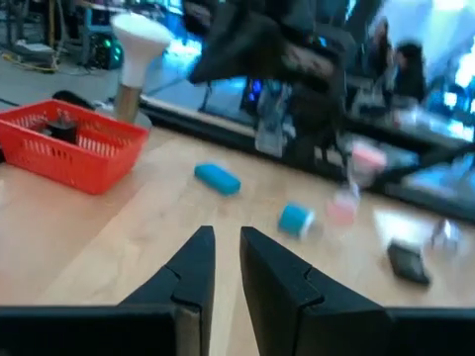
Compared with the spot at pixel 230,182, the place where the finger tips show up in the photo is lower.
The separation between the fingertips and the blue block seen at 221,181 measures 32.5 cm.
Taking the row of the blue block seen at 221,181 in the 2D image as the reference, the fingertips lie below it.
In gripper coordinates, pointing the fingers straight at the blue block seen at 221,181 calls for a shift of 2.2 cm to the right and 9.2 cm down.
